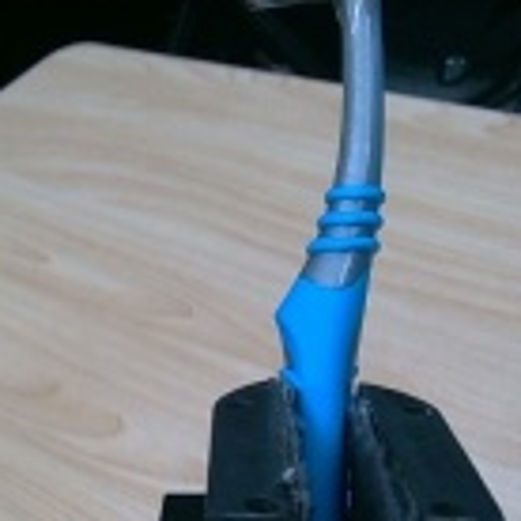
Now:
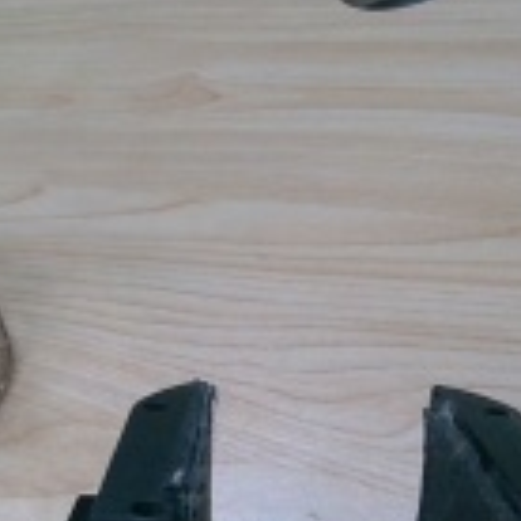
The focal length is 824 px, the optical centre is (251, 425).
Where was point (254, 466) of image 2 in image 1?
out of view
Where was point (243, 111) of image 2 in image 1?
out of view
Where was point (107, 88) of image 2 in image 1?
out of view
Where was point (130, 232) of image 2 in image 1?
out of view
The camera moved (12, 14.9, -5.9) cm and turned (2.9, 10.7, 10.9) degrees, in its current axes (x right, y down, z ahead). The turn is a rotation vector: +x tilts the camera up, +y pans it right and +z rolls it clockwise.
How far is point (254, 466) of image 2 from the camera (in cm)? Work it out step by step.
In image 1: out of view, so can't triangulate
Estimated depth: about 19.9 cm
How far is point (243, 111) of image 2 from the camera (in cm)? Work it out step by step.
In image 1: out of view, so can't triangulate
Estimated depth: about 30.4 cm
